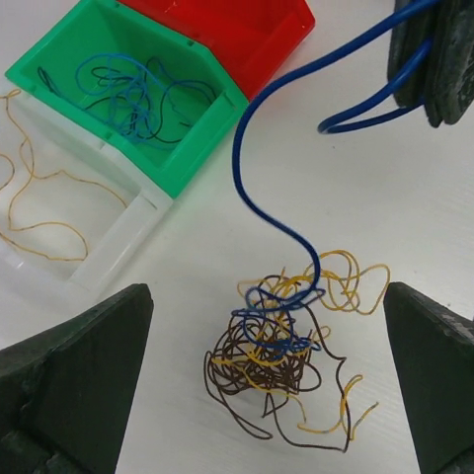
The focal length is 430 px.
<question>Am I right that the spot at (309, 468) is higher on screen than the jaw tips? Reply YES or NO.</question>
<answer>NO.</answer>
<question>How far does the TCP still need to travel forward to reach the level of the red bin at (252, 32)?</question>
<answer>To be level with the red bin at (252, 32), the gripper must still advance 40.0 cm.</answer>
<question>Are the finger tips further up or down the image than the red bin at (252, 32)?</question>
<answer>The finger tips are further down in the image.</answer>
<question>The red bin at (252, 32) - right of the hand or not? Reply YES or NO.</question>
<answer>NO.</answer>
